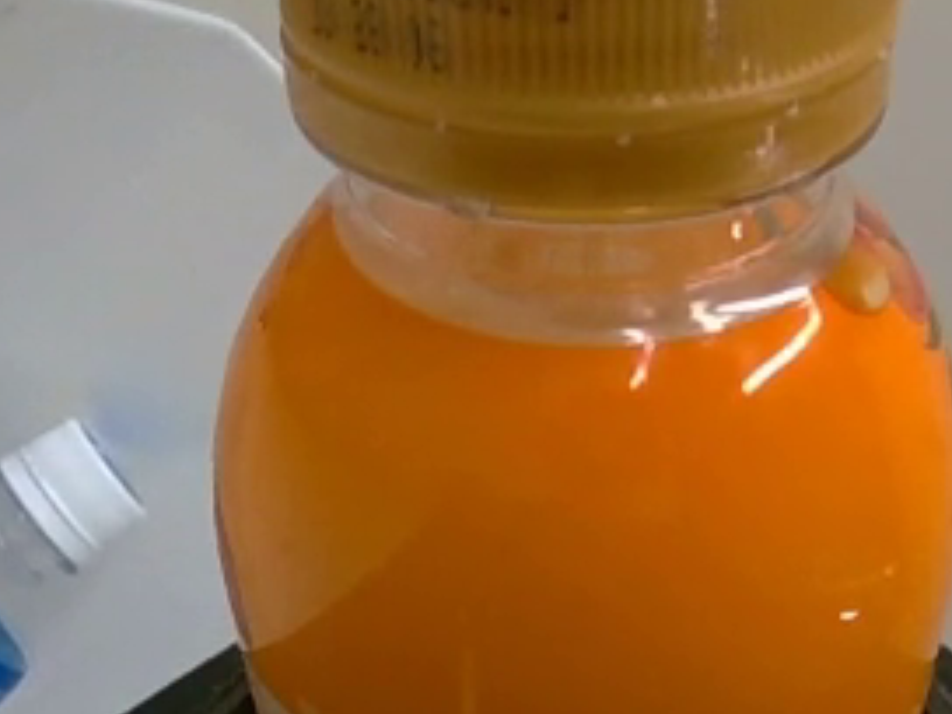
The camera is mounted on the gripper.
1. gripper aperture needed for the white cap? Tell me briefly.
Maybe 2.3 cm.
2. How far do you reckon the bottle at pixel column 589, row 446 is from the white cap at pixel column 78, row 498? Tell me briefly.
About 29.0 cm apart.
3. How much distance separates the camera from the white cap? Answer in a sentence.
I'd estimate 33.9 cm.
